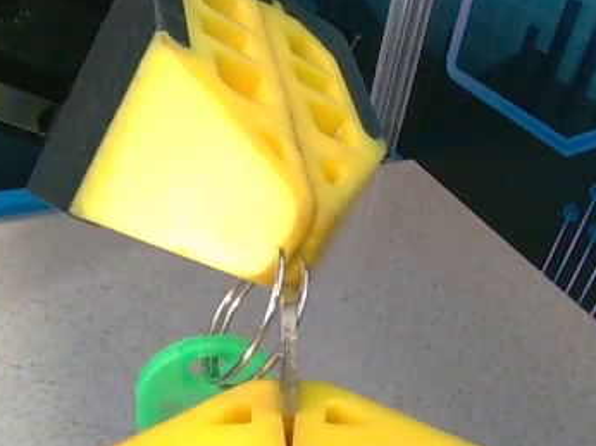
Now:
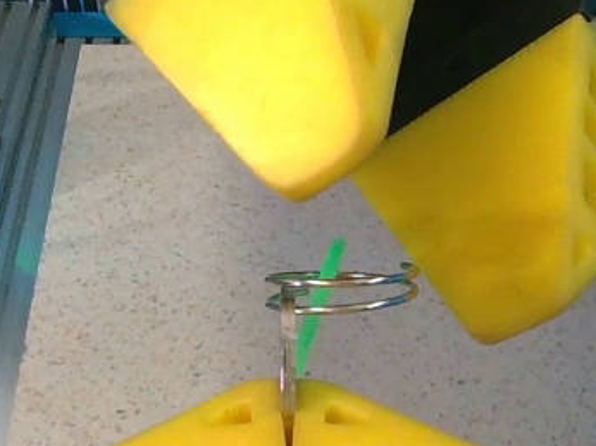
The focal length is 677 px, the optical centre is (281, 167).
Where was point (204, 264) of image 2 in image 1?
out of view
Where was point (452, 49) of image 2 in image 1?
moved
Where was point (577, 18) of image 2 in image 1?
moved
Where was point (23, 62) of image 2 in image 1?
out of view
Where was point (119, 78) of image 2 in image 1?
out of view
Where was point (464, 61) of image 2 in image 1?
moved
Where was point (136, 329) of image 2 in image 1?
out of view
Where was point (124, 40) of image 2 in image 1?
out of view
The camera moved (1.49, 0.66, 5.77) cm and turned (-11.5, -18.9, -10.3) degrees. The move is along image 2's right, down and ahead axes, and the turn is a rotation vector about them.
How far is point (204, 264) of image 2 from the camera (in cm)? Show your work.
In image 1: out of view, so can't triangulate
Depth by eye ≈ 51.6 cm
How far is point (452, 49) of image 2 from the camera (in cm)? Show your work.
In image 1: it moved, so can't triangulate
Depth by eye ≈ 14.8 cm
